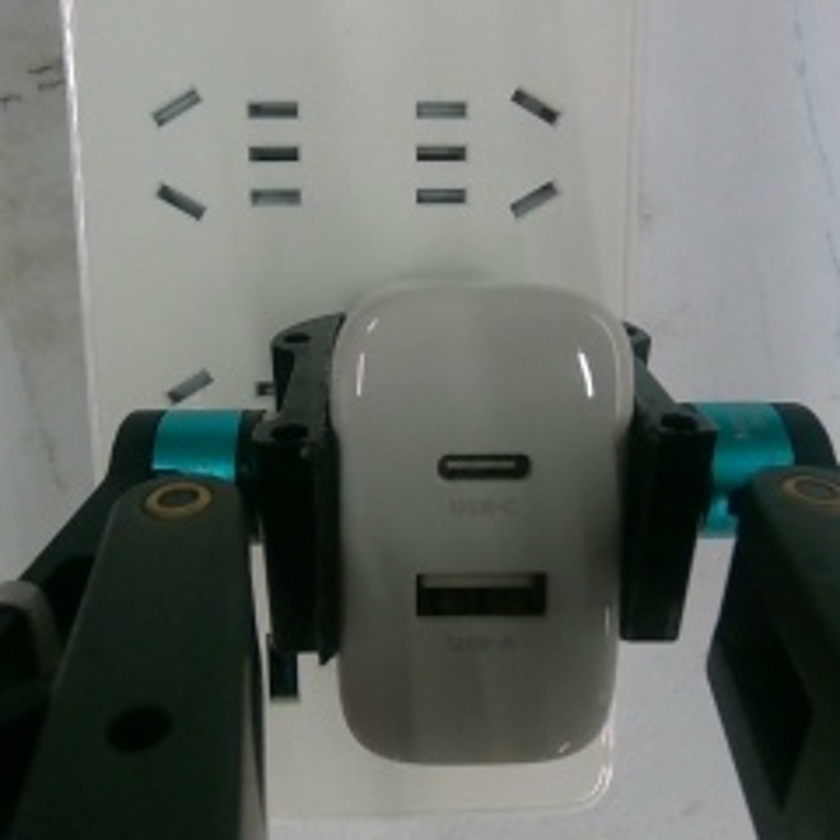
- Measure longest side of the white charger at 481,372. (Unit: m) Just the number.
= 0.059
- Which is closer to the camera if you compare the white power strip at 334,148 and the white charger at 481,372?
= white charger
- Measure the width of the white charger at 481,372 from the image. (Unit: m) Just the number.
= 0.033
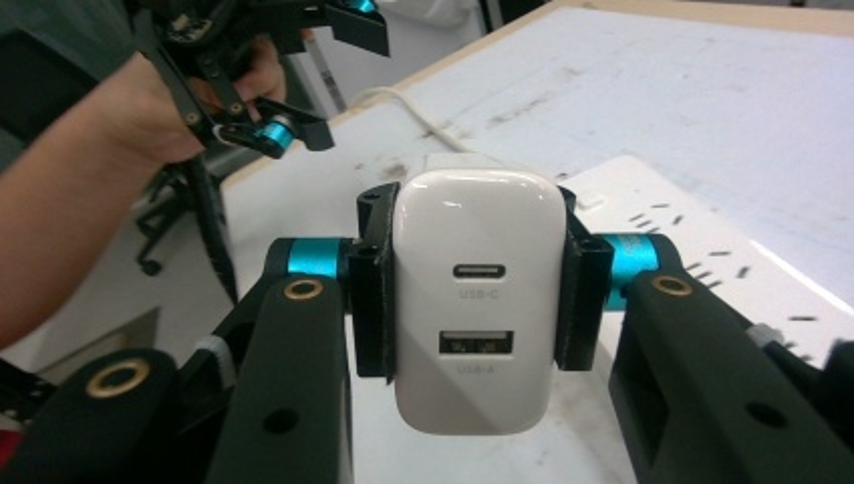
- Which is closer to the camera if you compare the white charger at 478,228 and the white power strip at 629,200?
= white charger
